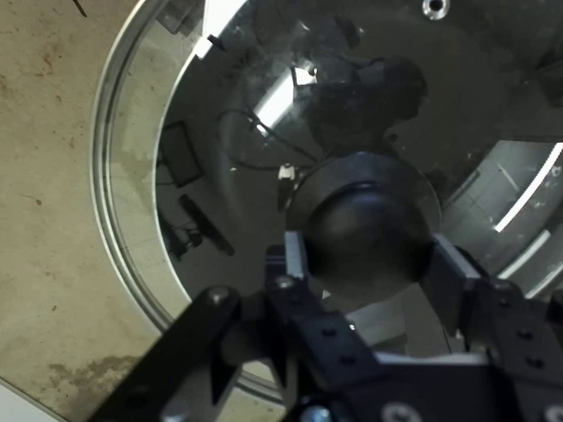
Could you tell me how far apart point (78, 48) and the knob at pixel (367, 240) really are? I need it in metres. 1.093 m.
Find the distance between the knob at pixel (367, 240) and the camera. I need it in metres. 0.160 m.
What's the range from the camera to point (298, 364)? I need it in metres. 0.101 m.
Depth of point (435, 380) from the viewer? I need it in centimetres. 9.1 cm.
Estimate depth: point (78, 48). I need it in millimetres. 1034 mm.
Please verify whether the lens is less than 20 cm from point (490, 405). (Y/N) Y.
